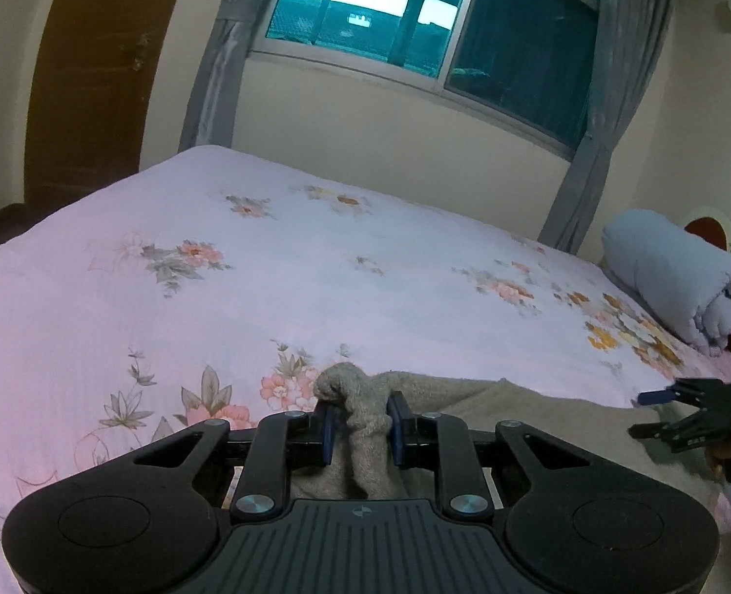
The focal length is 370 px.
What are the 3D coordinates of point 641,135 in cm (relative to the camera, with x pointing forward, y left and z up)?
(144.3, -151.7, 91.7)

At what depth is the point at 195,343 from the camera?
28.5 centimetres

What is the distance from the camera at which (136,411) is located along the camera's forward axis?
205 mm

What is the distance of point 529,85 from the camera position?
4.655ft

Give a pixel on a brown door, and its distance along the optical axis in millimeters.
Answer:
(94, 80), 1123 millimeters

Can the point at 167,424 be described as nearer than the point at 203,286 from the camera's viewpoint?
Yes

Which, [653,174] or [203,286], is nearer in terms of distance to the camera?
[203,286]

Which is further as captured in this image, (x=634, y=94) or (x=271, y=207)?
(x=634, y=94)

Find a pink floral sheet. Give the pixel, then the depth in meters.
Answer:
(314, 276), 0.459 meters

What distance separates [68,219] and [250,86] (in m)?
1.195

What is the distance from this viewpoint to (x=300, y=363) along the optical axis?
307 mm

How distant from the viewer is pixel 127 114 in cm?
123.8

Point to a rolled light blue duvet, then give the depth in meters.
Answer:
(674, 281), 0.795 meters

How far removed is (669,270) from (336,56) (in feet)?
4.827

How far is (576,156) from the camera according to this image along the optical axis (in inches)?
59.18

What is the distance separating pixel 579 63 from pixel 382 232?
5.340 feet

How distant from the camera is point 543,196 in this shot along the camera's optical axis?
1603mm

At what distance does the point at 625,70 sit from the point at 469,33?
2.691 ft

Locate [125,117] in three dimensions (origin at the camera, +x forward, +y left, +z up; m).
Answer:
(1.241, 1.074, 0.824)

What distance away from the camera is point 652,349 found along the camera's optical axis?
0.616 metres
